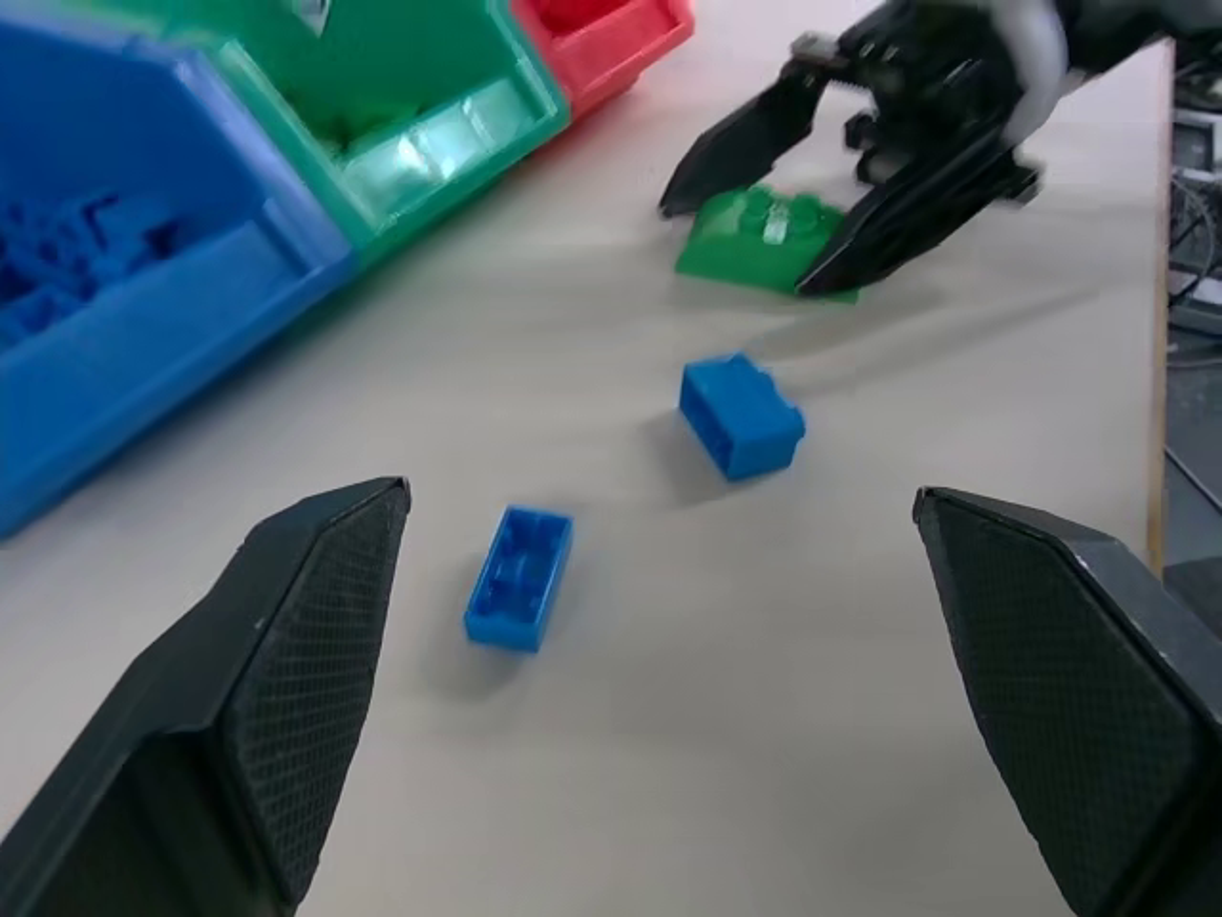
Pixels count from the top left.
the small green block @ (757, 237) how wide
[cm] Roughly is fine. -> Around 4 cm.
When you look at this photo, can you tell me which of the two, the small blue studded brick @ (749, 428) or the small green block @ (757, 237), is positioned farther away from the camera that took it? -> The small green block.
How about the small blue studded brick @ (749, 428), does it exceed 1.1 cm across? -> Yes.
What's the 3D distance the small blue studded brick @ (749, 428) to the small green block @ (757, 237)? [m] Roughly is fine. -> Around 0.09 m.
